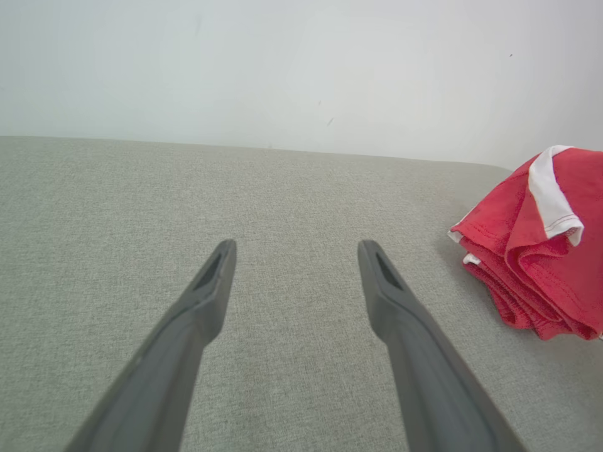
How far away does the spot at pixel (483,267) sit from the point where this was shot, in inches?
11 in
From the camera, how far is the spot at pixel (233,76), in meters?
0.53 m
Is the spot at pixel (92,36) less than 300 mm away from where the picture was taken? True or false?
False
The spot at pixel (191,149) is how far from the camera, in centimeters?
41 cm
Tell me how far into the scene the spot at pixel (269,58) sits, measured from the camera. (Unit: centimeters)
53 cm
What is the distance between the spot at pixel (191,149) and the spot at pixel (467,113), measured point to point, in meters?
0.64 m
